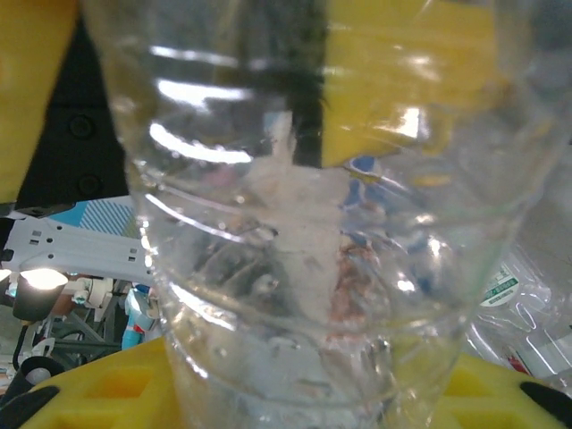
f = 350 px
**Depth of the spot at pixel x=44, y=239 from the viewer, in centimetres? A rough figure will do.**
40

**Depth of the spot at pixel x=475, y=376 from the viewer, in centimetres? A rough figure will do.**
7

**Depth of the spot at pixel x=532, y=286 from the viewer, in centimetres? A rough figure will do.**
23

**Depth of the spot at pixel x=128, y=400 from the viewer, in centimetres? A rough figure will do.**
6

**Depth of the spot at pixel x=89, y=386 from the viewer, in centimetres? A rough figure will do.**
7

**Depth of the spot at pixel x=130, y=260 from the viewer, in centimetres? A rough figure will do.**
45

